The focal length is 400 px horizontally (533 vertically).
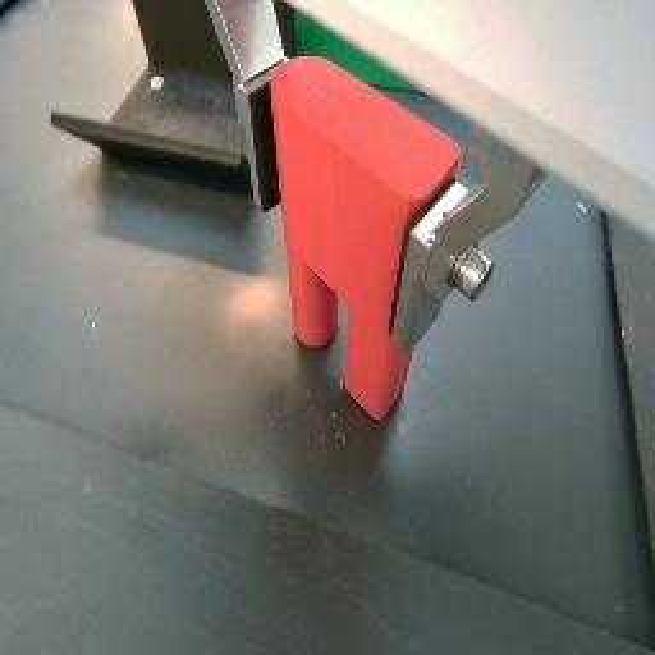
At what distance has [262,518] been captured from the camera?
0.151 metres

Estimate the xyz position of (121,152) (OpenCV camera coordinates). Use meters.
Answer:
(-0.131, -0.086, 0.260)

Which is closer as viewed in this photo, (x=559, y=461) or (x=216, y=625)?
(x=216, y=625)

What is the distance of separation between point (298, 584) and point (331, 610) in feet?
0.041

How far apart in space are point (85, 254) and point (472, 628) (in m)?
0.239

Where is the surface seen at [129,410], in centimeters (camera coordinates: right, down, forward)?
(-9.2, 3.0, 19.1)

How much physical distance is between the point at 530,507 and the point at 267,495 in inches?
4.46

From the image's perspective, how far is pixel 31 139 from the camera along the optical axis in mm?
281

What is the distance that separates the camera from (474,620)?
132 mm

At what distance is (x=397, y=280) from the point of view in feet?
0.419

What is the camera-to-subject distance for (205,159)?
21.9cm

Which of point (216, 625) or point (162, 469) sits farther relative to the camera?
point (162, 469)

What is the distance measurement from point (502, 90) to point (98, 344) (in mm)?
206

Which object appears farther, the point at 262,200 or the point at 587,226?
the point at 587,226

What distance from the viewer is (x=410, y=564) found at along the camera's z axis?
14.6 centimetres

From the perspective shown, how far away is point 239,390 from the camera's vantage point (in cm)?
19.5

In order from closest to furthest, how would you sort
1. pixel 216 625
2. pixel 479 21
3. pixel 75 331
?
pixel 479 21
pixel 216 625
pixel 75 331

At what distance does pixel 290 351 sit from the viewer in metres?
0.204

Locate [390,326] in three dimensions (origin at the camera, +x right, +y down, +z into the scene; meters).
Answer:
(0.025, 0.000, 0.141)

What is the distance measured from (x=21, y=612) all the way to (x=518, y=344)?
0.694ft

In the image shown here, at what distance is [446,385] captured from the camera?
19.5 cm

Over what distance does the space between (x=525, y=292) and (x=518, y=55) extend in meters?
0.176

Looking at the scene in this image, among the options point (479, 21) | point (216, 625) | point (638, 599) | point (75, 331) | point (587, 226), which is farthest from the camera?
point (587, 226)
